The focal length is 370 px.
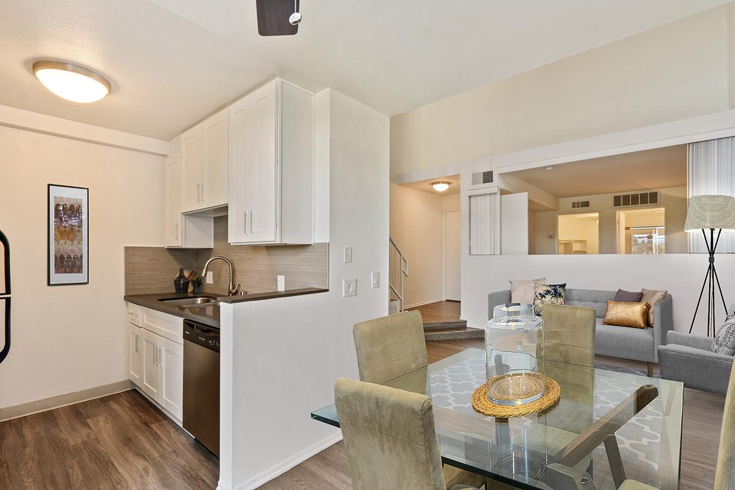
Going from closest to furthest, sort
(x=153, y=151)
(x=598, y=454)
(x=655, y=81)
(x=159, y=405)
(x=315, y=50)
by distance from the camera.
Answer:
1. (x=598, y=454)
2. (x=315, y=50)
3. (x=159, y=405)
4. (x=153, y=151)
5. (x=655, y=81)

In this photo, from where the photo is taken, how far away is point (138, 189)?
3773 millimetres

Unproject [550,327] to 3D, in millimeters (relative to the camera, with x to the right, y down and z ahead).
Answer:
(1124, 509, 2271)

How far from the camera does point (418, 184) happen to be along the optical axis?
25.0 ft

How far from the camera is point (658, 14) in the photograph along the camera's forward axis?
180 cm

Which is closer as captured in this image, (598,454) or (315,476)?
(598,454)

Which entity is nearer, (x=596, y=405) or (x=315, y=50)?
(x=596, y=405)

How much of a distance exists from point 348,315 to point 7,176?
9.83 ft

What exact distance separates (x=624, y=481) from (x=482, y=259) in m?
5.40

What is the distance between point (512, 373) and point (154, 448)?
2.41 meters

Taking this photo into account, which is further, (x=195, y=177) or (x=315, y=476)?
(x=195, y=177)

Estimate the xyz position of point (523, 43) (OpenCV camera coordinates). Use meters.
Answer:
(0.87, -1.12, 2.05)

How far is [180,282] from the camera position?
3.86 m

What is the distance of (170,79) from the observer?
249cm

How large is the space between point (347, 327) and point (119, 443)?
1769mm

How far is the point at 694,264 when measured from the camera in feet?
15.0

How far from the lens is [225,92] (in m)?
2.71

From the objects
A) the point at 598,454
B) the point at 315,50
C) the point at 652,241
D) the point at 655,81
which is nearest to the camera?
the point at 598,454

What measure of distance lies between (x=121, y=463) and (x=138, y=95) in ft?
8.30

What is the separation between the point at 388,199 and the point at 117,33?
2.06m

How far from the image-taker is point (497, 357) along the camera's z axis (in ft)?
5.37

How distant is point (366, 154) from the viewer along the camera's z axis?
9.63 ft

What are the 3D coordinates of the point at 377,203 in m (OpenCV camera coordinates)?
(0.08, -0.34, 3.04)
